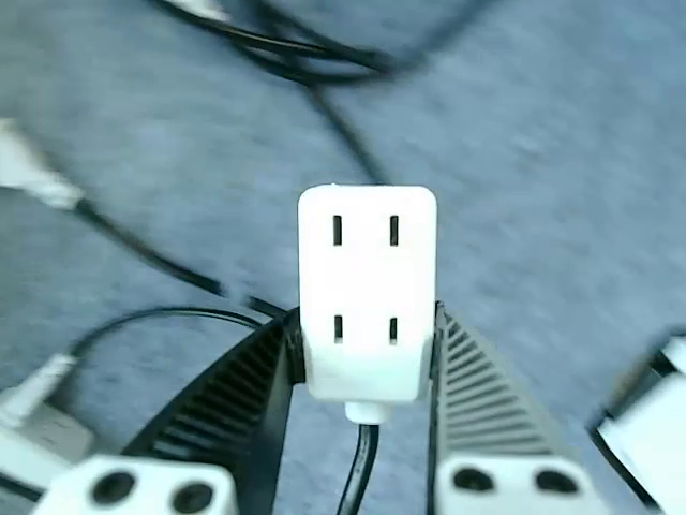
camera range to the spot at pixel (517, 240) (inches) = 8
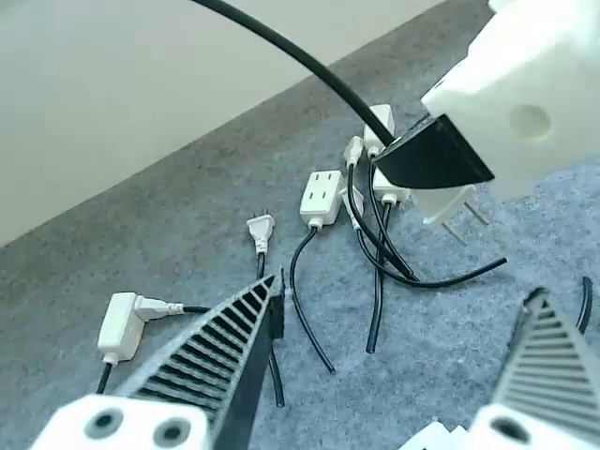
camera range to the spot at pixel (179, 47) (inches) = 18
